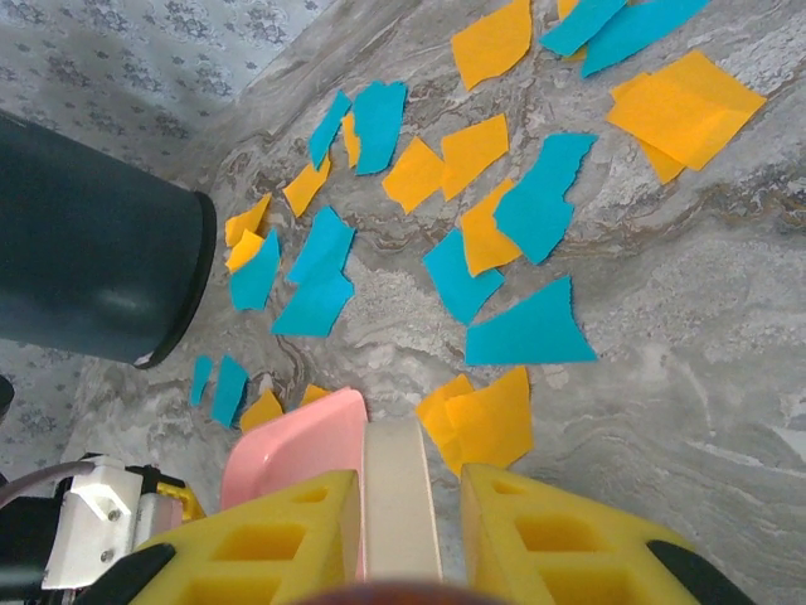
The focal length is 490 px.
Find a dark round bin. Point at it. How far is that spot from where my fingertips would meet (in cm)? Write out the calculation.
Where the fingertips would meet: at (410, 489), depth ≈ 9.3 cm
Dark round bin: at (107, 246), depth ≈ 48.4 cm
Forward = object depth − fingertip depth = 48.4 − 9.3 = 39.1 cm
Right of the fingertips ≈ -29.6 cm
Down from the fingertips ≈ -9.2 cm
Straight-line distance = √(forward² + right² + down²) = √(39.1² + (-29.6)² + (-9.2)²) = 49.9 cm
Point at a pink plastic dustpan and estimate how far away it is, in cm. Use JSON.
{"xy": [315, 440], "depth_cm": 32.9}
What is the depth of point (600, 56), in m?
0.28
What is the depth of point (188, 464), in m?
0.46
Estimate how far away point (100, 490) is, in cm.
25.9
